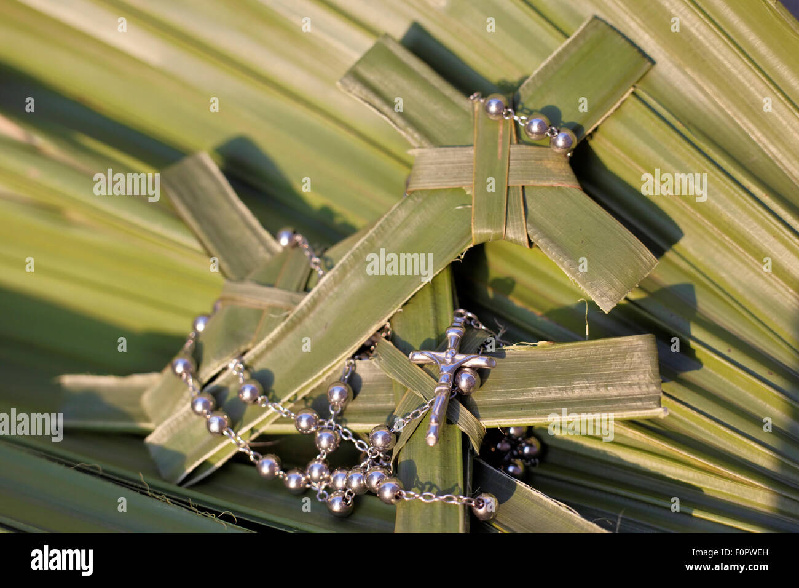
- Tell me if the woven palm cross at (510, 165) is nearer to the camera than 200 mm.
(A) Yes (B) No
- (B) No
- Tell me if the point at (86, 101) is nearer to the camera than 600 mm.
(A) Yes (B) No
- (A) Yes
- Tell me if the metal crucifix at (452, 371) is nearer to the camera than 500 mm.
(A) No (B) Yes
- (B) Yes
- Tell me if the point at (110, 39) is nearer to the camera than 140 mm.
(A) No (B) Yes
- (A) No
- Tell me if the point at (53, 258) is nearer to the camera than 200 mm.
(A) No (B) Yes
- (A) No
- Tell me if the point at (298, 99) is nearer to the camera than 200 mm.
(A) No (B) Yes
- (A) No
